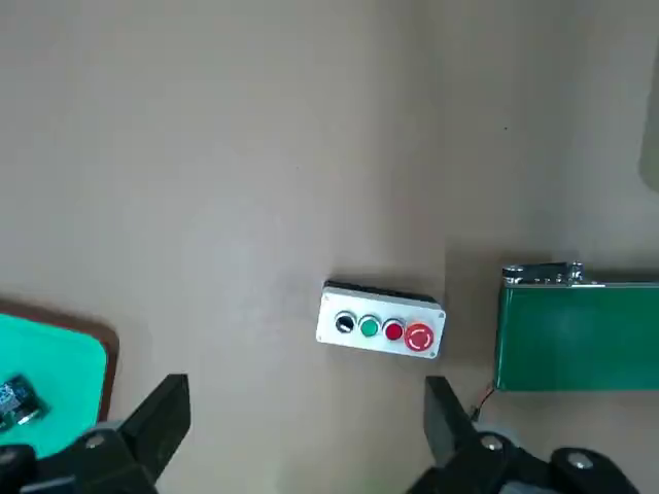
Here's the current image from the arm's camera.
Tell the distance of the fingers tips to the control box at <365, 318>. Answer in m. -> 0.385 m
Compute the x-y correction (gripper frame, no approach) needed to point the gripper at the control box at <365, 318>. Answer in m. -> 0.047 m to the right; 0.085 m down
